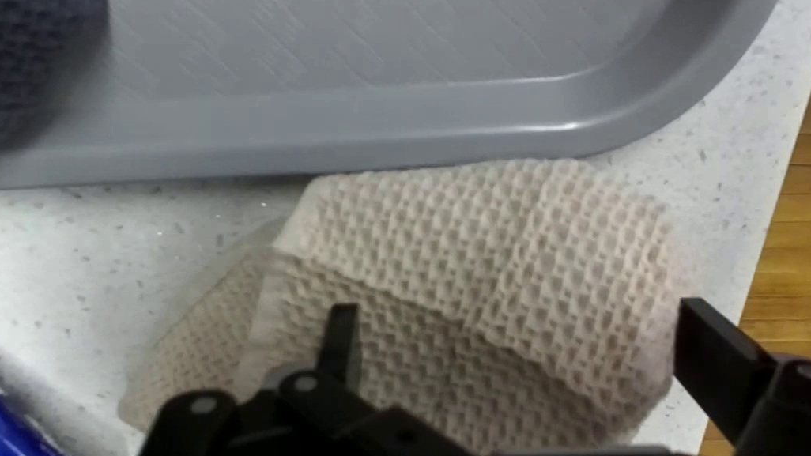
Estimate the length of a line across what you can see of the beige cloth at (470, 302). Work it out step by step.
Physical size ≈ 14.6 cm
Edges: (204, 283), (676, 318)
Apparent size = √((676 − 204)² + (318 − 283)²) = 473 px
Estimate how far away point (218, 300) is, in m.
0.189
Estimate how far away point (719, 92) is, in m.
0.177
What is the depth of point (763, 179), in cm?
19.0
